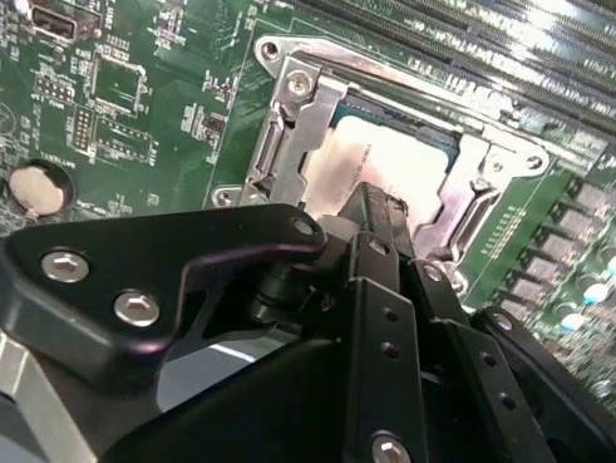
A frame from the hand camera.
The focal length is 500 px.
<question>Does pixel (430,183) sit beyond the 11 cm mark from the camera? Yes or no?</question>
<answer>yes</answer>
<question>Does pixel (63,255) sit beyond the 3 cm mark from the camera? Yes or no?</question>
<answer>yes</answer>
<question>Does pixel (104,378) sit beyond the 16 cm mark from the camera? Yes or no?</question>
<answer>no</answer>
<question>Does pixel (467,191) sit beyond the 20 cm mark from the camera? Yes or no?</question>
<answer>no</answer>
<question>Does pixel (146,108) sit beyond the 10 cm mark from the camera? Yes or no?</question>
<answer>yes</answer>
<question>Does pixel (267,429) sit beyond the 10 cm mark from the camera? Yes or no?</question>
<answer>no</answer>
